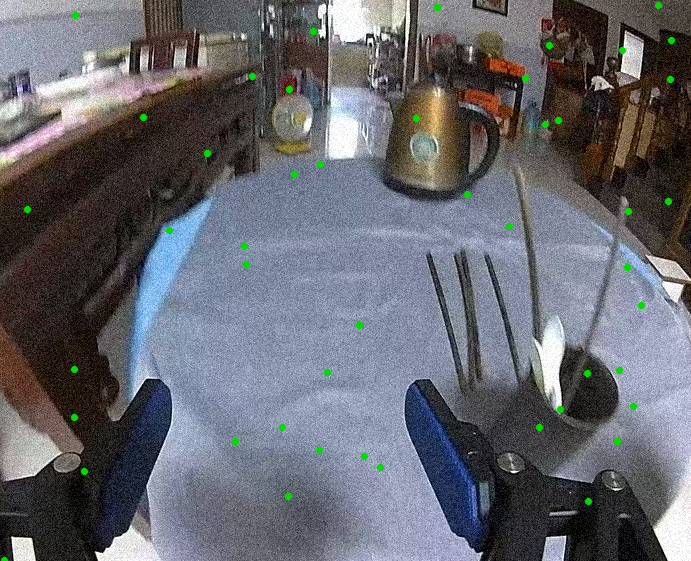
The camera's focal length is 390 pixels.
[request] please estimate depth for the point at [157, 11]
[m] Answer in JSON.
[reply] {"answer_m": 2.0}
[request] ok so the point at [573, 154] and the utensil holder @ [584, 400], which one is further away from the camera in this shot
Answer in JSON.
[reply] {"answer": "point at [573, 154]"}
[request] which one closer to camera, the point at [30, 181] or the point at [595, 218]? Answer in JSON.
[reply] {"answer": "point at [30, 181]"}
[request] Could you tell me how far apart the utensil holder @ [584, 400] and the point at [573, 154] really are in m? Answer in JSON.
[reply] {"answer_m": 4.8}
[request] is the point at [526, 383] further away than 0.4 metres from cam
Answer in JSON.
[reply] {"answer": false}
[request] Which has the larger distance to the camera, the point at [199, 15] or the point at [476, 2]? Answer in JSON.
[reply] {"answer": "point at [476, 2]"}
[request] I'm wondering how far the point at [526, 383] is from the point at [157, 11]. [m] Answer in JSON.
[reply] {"answer_m": 2.9}
